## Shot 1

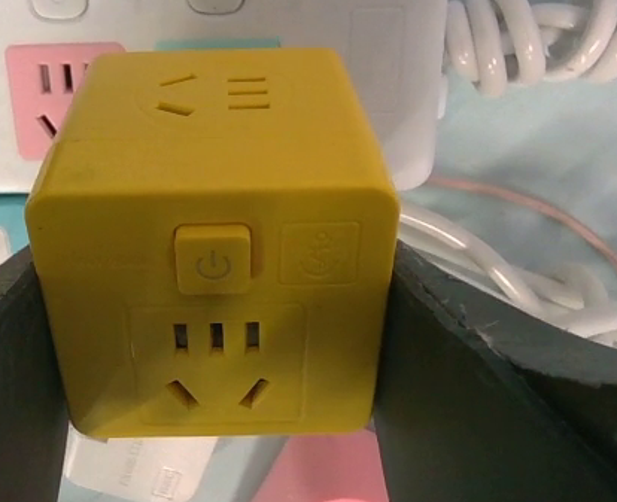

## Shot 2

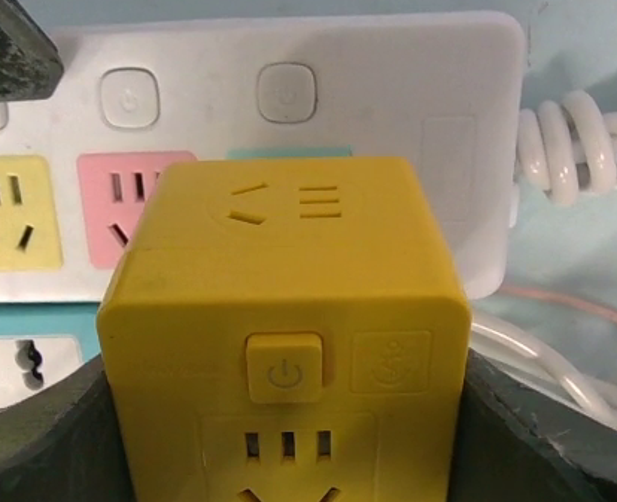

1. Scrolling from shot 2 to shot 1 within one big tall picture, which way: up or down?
down
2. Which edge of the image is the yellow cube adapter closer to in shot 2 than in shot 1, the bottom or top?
bottom
